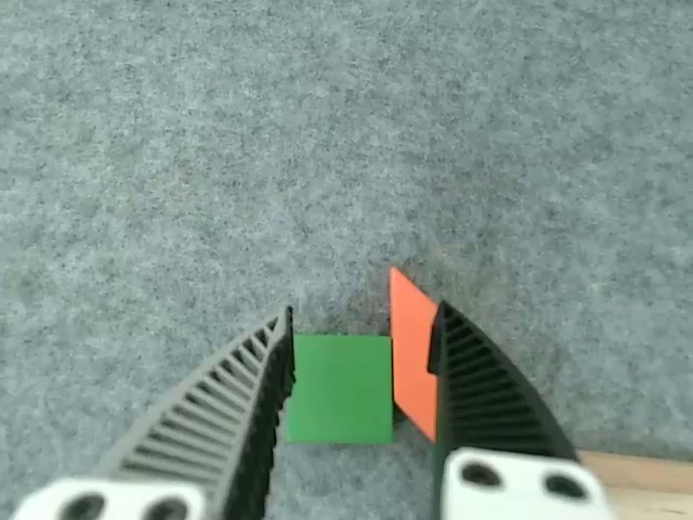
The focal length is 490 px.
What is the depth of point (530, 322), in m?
0.18
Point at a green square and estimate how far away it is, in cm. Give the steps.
Position in the image: (340, 403)
Opposite edges: (340, 336), (340, 442)
Size in the image = 442 - 336 = 106 px
Physical size ~ 3.4 cm
Distance = focal length * physical size / size in the image = 490 * 3.4 / 106 = 15.7 cm
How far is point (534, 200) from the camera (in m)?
0.20
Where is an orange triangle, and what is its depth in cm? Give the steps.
Position in the image: (413, 311)
Opposite edges: (413, 284), (413, 421)
Size in the image = 421 - 284 = 137 px
Physical size ~ 4.7 cm
Distance = focal length * physical size / size in the image = 490 * 4.7 / 137 = 16.8 cm
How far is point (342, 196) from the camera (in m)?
0.19
